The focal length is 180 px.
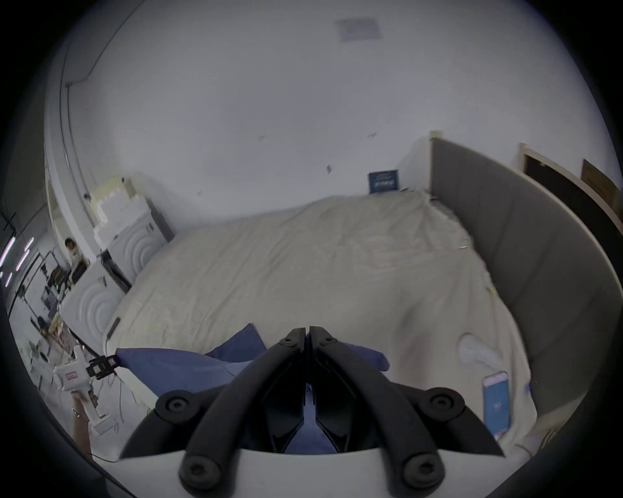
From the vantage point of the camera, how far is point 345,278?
561 mm

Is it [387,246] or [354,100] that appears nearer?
[387,246]

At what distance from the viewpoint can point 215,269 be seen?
2.563 feet

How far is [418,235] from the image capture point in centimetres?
60.1

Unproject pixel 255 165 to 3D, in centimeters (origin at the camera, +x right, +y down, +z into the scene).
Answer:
(-35.0, -52.2, 103.2)

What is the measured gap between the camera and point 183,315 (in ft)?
1.933

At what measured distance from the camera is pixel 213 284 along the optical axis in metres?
0.696

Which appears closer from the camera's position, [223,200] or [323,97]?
[323,97]

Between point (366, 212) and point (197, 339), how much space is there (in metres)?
0.862

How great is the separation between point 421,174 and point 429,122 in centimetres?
31.7

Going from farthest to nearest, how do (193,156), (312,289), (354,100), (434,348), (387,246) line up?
(193,156) > (354,100) > (387,246) > (312,289) > (434,348)

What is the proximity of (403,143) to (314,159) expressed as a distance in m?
0.517

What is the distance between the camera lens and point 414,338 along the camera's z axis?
1.153 ft

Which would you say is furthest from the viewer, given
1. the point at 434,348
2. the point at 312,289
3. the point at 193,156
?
the point at 193,156

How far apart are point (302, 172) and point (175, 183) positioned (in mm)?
1051

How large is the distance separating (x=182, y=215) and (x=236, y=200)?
2.041ft

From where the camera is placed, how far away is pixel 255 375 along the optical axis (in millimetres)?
58

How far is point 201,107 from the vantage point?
2.596 feet

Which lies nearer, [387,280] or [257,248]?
[387,280]

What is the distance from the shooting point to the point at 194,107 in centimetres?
78.6

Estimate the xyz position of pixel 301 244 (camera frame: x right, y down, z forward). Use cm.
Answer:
(-4.1, -2.0, 76.3)

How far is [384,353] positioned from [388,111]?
1056 millimetres

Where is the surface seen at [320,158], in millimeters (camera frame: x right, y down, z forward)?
(47, -517, 965)
